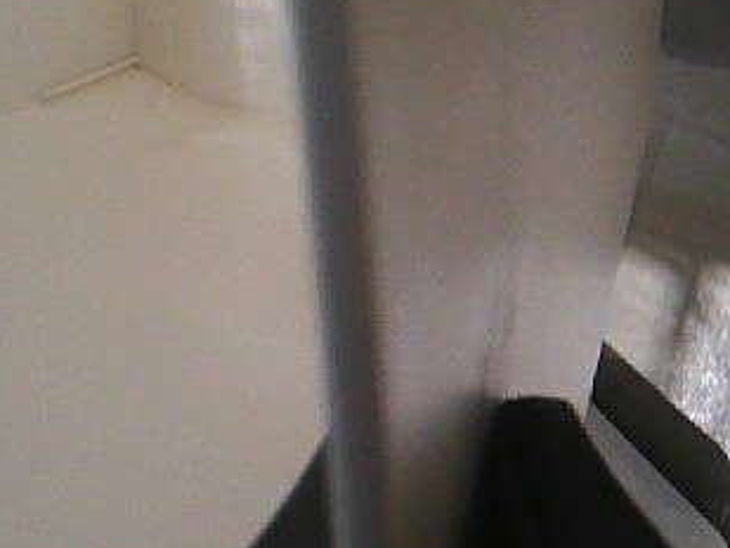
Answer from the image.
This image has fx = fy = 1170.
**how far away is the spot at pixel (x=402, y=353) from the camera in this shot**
15 cm

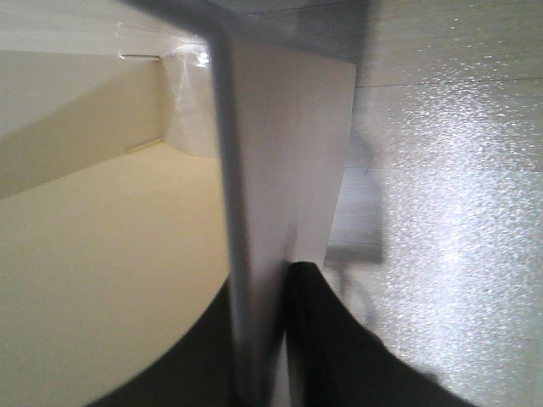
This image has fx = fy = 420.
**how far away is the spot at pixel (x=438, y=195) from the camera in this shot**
56 cm

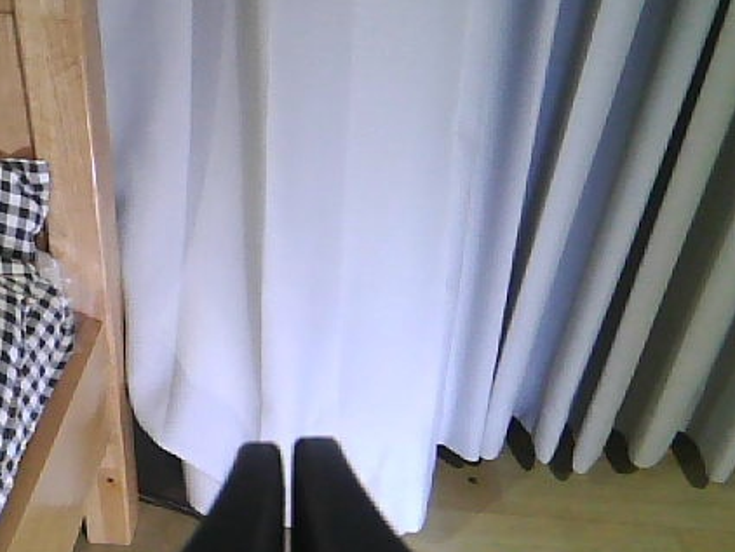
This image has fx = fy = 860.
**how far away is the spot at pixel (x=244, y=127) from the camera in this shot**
94 cm

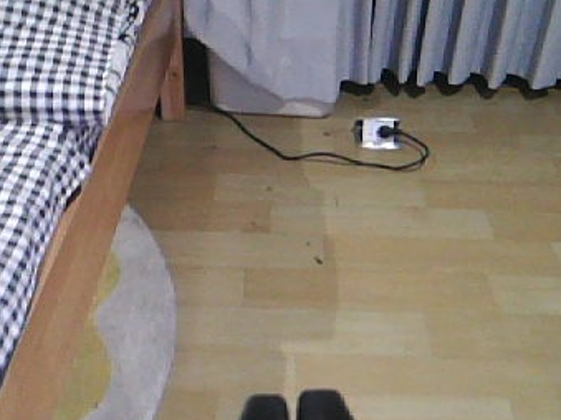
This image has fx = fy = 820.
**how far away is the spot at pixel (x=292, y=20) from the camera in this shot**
213 cm

